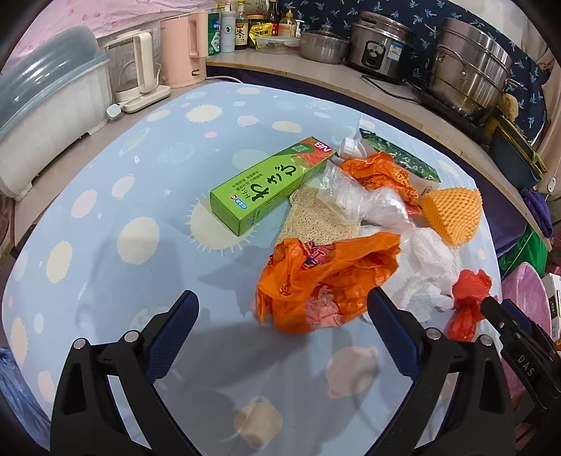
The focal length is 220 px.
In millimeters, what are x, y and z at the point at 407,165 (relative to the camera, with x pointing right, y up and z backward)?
(147, 72, -213)

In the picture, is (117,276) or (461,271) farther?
(461,271)

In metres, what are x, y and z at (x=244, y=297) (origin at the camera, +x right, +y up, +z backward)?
(-0.028, -0.054, -0.159)

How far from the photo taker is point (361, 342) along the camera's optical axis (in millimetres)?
146

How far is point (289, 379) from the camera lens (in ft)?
0.415

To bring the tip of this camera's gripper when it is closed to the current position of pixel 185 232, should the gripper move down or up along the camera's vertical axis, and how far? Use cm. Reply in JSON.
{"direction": "up", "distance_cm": 3.0}

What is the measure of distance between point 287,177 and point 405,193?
12.1 cm

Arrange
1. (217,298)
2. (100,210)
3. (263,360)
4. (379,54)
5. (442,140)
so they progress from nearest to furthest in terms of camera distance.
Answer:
(263,360), (217,298), (100,210), (442,140), (379,54)

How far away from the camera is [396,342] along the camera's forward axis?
0.237 feet

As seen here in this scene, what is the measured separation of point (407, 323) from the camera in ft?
0.235

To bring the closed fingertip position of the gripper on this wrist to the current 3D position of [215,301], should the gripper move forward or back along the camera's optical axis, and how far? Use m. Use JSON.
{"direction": "forward", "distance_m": 0.023}

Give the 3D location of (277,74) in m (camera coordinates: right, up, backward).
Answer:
(-0.010, 0.408, -0.469)

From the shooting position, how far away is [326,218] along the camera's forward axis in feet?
0.644

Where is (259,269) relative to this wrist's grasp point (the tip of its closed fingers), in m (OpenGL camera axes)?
(-0.018, 0.001, -0.043)

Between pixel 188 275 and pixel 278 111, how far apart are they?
0.314 metres

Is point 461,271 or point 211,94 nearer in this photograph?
point 461,271

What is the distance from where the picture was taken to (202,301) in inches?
5.98

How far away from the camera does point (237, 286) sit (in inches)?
6.43

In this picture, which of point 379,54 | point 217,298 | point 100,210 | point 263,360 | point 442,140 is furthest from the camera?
point 379,54

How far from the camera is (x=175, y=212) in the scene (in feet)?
0.641

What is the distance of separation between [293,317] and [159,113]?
40.4cm

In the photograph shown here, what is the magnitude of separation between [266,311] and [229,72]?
0.682 meters

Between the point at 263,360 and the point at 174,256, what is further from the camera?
the point at 174,256

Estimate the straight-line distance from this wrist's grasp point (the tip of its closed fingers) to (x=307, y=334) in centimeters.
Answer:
5.3

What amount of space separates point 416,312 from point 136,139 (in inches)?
16.99

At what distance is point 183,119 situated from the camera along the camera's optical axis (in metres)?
0.303

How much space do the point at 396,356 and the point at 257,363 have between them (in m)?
0.099
